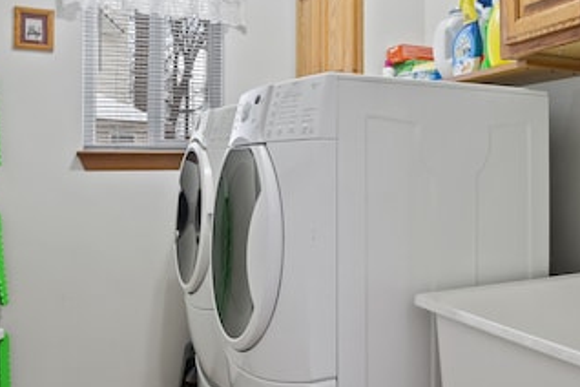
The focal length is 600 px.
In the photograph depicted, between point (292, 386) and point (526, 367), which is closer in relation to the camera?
point (526, 367)

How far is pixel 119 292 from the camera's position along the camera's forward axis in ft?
9.65

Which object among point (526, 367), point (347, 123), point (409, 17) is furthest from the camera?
point (409, 17)

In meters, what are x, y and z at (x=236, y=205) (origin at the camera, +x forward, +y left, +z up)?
(1.71, 0.14, -0.03)

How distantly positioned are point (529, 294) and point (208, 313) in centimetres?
114

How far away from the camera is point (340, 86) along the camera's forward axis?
139 cm

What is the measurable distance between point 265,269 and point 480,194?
60 centimetres

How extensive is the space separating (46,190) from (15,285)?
1.40ft

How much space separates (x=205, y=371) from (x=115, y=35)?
1.58 meters

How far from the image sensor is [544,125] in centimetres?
166

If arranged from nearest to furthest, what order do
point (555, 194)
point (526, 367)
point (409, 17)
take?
point (526, 367) → point (555, 194) → point (409, 17)

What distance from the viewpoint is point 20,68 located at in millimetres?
2814

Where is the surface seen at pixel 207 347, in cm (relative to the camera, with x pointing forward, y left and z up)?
(228, 29, -57)

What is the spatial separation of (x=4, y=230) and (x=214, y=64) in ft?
3.91

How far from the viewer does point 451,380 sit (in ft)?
4.30

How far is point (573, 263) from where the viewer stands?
1.84 meters

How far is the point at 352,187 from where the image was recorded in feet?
4.61

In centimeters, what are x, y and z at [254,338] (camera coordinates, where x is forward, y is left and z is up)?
(155, 8, -37)

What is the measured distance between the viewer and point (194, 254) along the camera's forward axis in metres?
2.29

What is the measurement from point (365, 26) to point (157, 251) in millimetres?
1428

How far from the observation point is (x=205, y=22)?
3065 mm

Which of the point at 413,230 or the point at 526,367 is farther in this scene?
the point at 413,230

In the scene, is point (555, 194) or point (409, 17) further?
point (409, 17)
